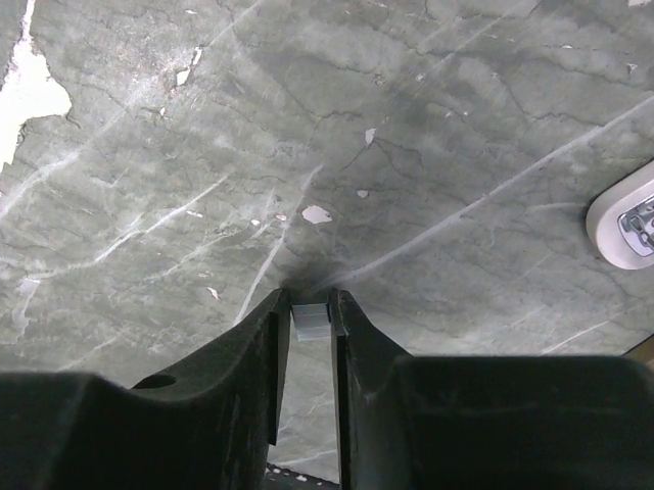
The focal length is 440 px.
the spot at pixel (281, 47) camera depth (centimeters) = 10.5
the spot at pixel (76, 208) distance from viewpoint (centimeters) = 13.1
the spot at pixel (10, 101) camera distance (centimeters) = 11.2
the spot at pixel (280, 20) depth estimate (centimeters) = 10.2
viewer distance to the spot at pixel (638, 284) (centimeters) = 15.1
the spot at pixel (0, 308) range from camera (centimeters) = 15.4
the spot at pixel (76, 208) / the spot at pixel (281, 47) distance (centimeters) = 7.8
